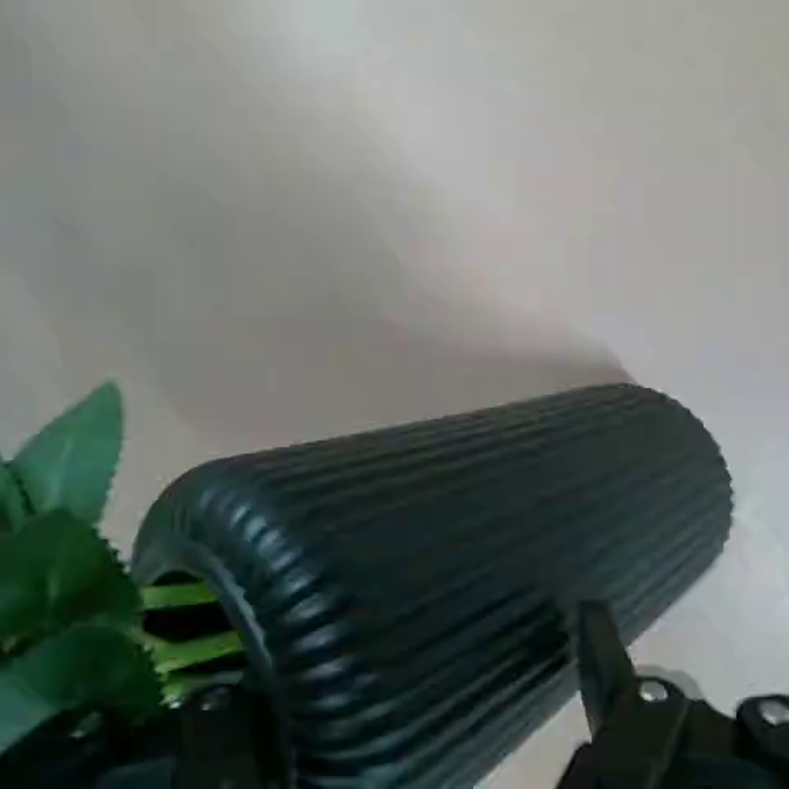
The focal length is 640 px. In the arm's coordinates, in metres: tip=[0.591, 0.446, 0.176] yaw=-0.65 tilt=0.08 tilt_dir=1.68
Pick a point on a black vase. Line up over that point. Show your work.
Black vase: pixel (487, 559)
Spot straight below the gripper: (453, 620)
Error right in the image ≈ 0.009 m
Error up in the image ≈ 0.022 m
Image right, in the arm's axes = (cos(yaw), sin(yaw)) = (cos(-0.65), sin(-0.65)) = (0.796, -0.605)
Image up, in the arm's axes = (-sin(yaw), cos(yaw)) = (0.605, 0.796)
Move = error right × image right + error up × image up = 0.009 × (0.796, -0.605) + 0.022 × (0.605, 0.796) = (0.020, 0.012) m
Goal = tip + move = (0.591, 0.446) + (0.020, 0.012) = (0.611, 0.458) m
Distance to move = √(0.020² + 0.012²) = 0.023 m
Lined up to begin with (within 0.02 m)? 0.023 ≥ 0.02, so no
